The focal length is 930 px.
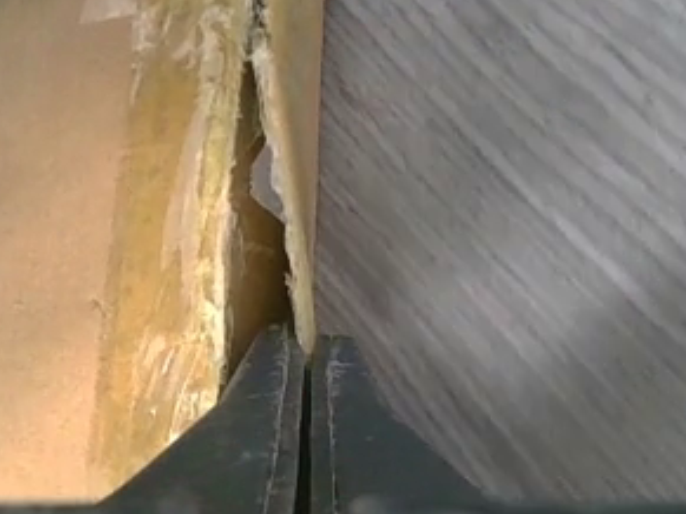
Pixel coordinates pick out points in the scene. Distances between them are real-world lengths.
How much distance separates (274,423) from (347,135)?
8.3 cm

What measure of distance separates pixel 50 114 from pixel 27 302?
3.3cm

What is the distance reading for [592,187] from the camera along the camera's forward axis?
6.14 inches

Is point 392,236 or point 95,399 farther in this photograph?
point 392,236

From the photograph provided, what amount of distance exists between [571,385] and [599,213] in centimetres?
2.9

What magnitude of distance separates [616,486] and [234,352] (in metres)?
0.062

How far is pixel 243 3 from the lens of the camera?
0.148m

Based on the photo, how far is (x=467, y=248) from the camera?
6.32 inches

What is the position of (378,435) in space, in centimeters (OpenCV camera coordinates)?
(0.4, 1.9, 9.9)

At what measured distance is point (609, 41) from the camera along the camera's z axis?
161 mm

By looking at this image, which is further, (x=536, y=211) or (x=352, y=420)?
(x=536, y=211)

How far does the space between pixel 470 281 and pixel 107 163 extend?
0.064 meters

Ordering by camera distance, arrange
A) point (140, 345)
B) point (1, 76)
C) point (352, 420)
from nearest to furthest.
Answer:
1. point (352, 420)
2. point (140, 345)
3. point (1, 76)

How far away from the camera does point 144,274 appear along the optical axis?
0.145m

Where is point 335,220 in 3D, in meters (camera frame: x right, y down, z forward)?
(-0.001, -0.007, 0.170)

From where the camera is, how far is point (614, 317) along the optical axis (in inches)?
5.88

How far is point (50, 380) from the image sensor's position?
0.483 feet

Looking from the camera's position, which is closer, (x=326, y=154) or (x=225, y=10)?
(x=225, y=10)

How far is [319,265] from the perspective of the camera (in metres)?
0.169

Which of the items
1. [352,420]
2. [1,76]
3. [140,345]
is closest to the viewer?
[352,420]

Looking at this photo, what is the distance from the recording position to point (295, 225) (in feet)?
0.483

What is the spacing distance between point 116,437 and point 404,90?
0.265 feet

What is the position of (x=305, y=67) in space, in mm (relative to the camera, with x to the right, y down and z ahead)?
(-7, -34, 165)
